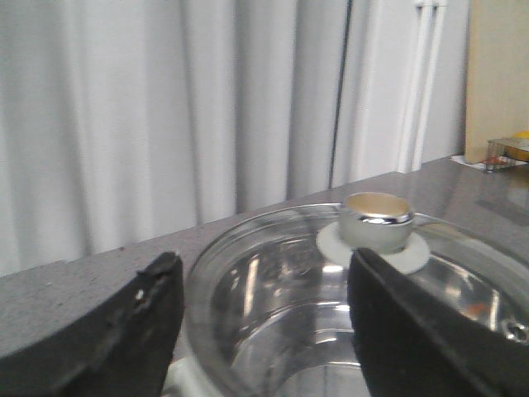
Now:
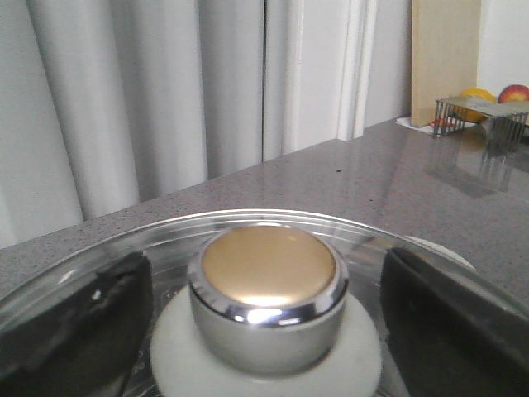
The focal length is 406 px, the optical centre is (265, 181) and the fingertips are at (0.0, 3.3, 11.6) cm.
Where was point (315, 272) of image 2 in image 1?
[398, 209]
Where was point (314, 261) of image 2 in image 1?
[397, 205]
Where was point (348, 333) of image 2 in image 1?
[412, 244]
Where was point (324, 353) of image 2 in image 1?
[401, 248]
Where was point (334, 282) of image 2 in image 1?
[406, 213]
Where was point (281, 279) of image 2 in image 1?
[383, 209]
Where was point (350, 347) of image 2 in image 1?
[413, 248]
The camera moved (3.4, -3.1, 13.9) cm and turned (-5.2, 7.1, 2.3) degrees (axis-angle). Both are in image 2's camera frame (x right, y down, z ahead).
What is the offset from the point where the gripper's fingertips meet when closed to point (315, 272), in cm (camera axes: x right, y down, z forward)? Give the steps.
In image 1: (398, 209)
Lens distortion: small
Without the rotation = (398, 209) rotated by (5.2, -7.1, -2.3) degrees = (344, 168)
Shift in y = 168 - 272 = -104 px
Pixels from centre = 168 - 181 = -13 px
Depth = (focal length * move down - pixels from centre * move ahead) / shift = (406 * (-3.1) - (-13) * 13.9) / (-104) = (-1258.6 - (-180.7)) / (-104) = -1077.9 / (-104) = 10.4 cm
Right of the camera = (x - centre x) * depth / focal length = (315 - 265) * 10.4 / 406 = 1.3 cm
Down from the camera = (y - centre y) * depth / focal length = (272 - 181) * 10.4 / 406 = 2.3 cm
From the fingertips = (right, down, depth) - fingertips = (1.3, 2.3, 10.4) - (0.0, 3.3, 11.6) = (1.3, -1.0, -1.2) cm
Would the fingertips close on that exact spot? maybe
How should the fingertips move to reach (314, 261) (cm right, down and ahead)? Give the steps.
In image 1: (397, 205)
Lens distortion: small
Without the rotation = (397, 205) rotated by (5.2, -7.1, -2.3) degrees = (343, 164)
Shift in y = 164 - 261 = -97 px
Pixels from centre = 164 - 181 = -17 px
Depth = (focal length * move down - pixels from centre * move ahead) / shift = (406 * (-3.1) - (-17) * 13.9) / (-97) = (-1258.6 - (-236.3)) / (-97) = -1022.3 / (-97) = 10.5 cm
Right of the camera = (x - centre x) * depth / focal length = (314 - 265) * 10.5 / 406 = 1.3 cm
Down from the camera = (y - centre y) * depth / focal length = (261 - 181) * 10.5 / 406 = 2.1 cm
From the fingertips = (right, down, depth) - fingertips = (1.3, 2.1, 10.5) - (0.0, 3.3, 11.6) = (1.3, -1.2, -1.1) cm
Would the fingertips close on that exact spot? maybe
